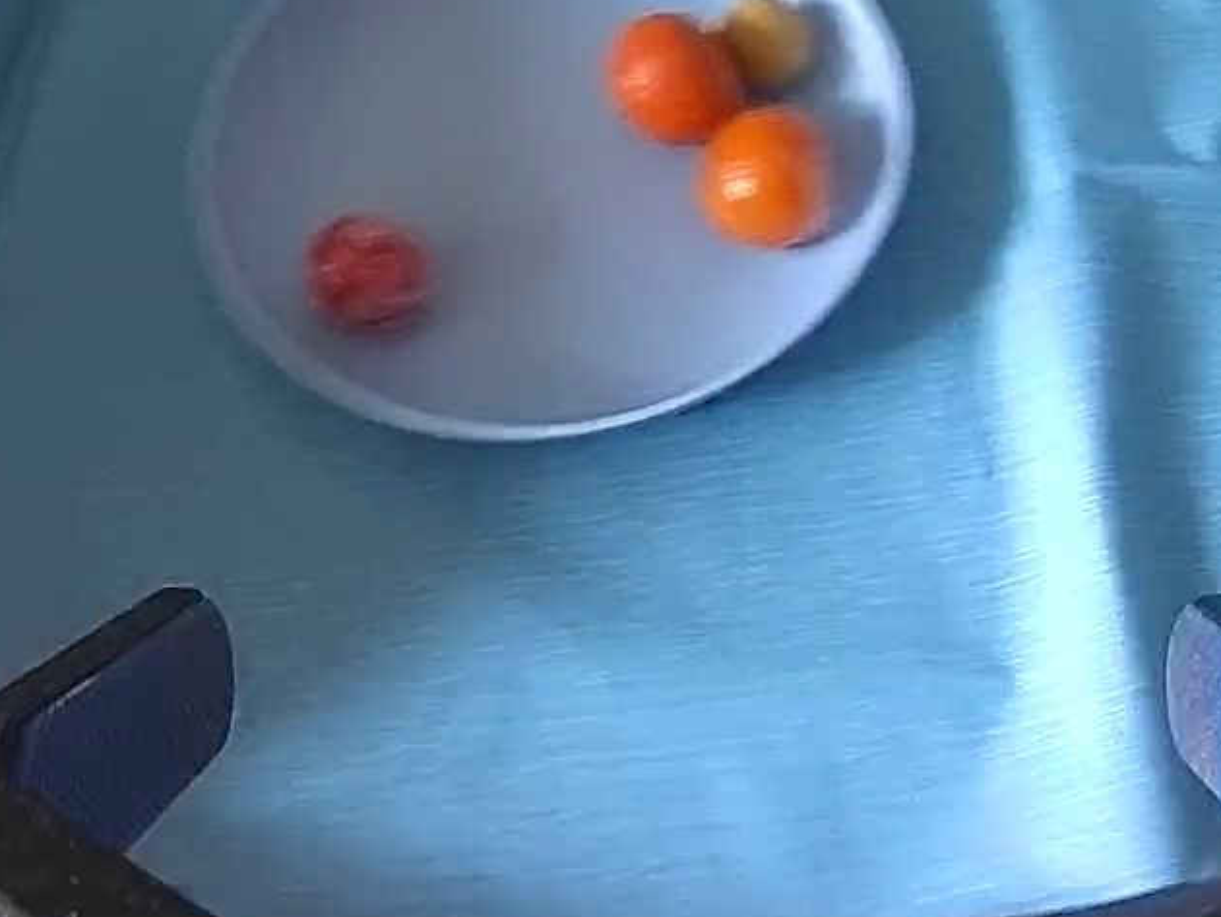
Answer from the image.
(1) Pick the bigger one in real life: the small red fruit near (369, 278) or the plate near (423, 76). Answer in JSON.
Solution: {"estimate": "plate"}
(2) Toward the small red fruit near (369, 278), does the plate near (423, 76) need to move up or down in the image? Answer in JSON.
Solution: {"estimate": "down"}
